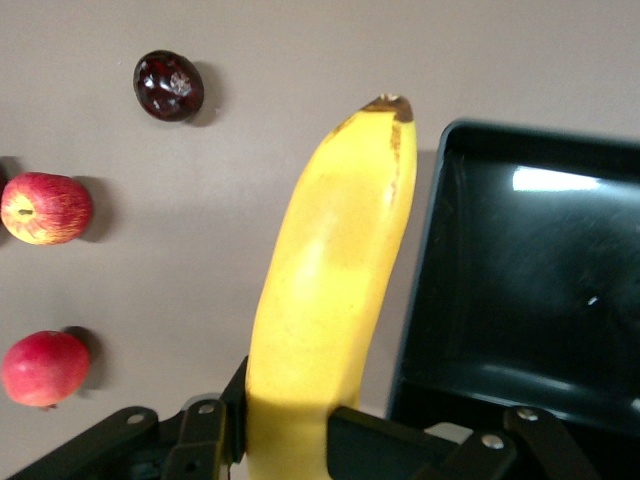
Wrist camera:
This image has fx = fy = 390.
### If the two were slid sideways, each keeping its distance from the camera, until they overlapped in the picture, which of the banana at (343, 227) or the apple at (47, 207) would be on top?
The banana

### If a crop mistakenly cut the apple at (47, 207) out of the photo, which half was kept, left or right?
Right

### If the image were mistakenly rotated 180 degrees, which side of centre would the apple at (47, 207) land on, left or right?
Right

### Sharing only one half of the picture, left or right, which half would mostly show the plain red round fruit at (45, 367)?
Left

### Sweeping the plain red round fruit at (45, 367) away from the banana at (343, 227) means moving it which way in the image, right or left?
Left

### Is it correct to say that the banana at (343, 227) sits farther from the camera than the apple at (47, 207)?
No

